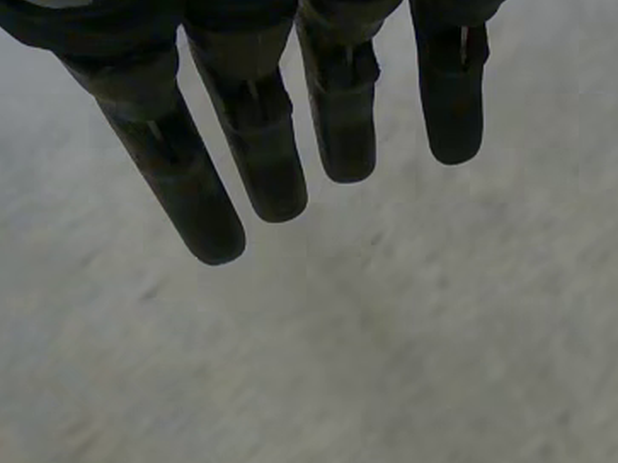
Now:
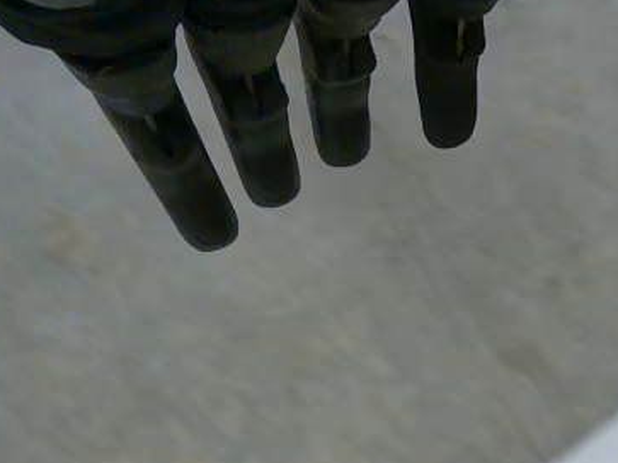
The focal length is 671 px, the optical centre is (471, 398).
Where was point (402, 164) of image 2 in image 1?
[397, 350]
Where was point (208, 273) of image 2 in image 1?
[217, 462]
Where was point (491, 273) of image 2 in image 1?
[485, 446]
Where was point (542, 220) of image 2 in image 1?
[531, 393]
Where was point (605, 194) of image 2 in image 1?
[590, 365]
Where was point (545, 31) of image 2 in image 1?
[525, 223]
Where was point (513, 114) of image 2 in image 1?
[499, 298]
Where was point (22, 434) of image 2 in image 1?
out of view
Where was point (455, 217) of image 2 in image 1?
[448, 396]
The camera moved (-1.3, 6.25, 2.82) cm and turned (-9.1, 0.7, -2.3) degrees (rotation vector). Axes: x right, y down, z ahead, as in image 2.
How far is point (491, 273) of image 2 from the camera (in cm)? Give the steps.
Same point in image 1: (485, 446)
Lens distortion: small
With the camera's turn undone = (485, 446) rotated by (9.1, -0.7, 2.3) degrees = (477, 340)
Shift in y = 340 - 273 = 67 px
Pixels from centre = 340 - 398 = -58 px
Depth = (focal length * move down - pixels from centre * move ahead) / shift = (671 * 6.25 - (-58) * 2.82) / 67 = (4193.75 - (-163.56)) / 67 = 4357.31 / 67 = 65.0 cm
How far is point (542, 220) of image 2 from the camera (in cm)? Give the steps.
Same point in image 1: (531, 393)
Lens distortion: small
With the camera's turn undone = (531, 393) rotated by (9.1, -0.7, 2.3) degrees = (526, 288)
Shift in y = 288 - 220 = 68 px
Pixels from centre = 288 - 398 = -110 px
Depth = (focal length * move down - pixels from centre * move ahead) / shift = (671 * 6.25 - (-110) * 2.82) / 68 = (4193.75 - (-310.2)) / 68 = 4503.95 / 68 = 66.2 cm
